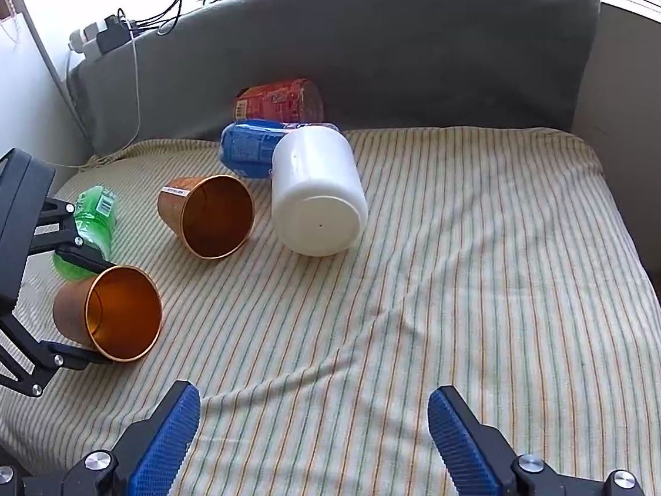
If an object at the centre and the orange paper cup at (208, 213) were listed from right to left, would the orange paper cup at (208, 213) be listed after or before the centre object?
after
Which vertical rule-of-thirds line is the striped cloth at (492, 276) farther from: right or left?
left
